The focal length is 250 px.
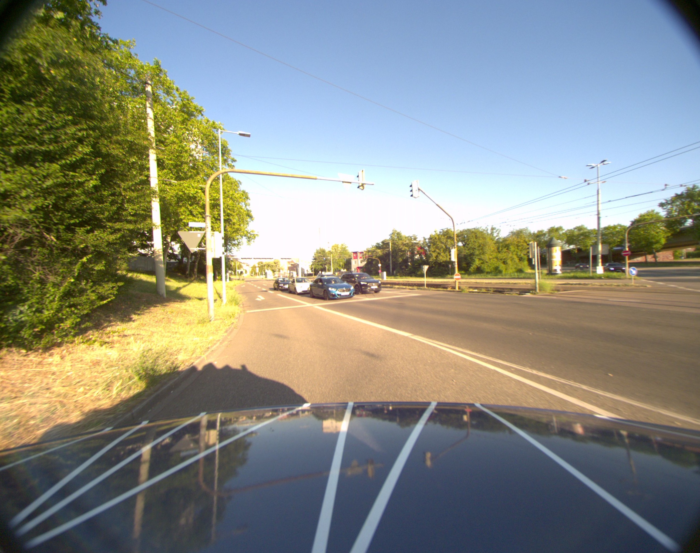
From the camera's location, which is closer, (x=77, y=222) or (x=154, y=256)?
(x=77, y=222)

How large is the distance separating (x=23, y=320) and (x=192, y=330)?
13.0ft

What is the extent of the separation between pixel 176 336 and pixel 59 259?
312 cm

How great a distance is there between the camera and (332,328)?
763cm

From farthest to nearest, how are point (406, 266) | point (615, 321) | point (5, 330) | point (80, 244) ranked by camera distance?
point (406, 266) > point (615, 321) > point (80, 244) > point (5, 330)

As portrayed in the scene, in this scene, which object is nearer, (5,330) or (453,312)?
(5,330)

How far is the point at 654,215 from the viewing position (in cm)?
6096

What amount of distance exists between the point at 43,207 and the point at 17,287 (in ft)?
4.37

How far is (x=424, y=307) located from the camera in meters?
11.3

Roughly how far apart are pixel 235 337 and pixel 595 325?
1012cm

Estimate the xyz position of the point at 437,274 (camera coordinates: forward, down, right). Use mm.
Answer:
(57473, -1103, 20051)

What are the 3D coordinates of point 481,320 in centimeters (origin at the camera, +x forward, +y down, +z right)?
(802, 135, 425)

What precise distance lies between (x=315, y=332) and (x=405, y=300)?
25.9 feet

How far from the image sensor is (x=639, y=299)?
1143 centimetres

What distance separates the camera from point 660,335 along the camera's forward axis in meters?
5.68

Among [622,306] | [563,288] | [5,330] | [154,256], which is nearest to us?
[5,330]

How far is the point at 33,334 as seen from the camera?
3.72 metres

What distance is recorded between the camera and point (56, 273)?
418 centimetres

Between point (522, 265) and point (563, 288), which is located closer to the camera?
point (563, 288)

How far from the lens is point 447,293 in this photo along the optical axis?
1796 centimetres

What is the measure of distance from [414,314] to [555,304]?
20.8ft

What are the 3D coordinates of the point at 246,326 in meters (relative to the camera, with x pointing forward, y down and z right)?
(8.80, 1.68, -3.75)

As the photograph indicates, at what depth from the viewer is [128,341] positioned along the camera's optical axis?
18.4ft
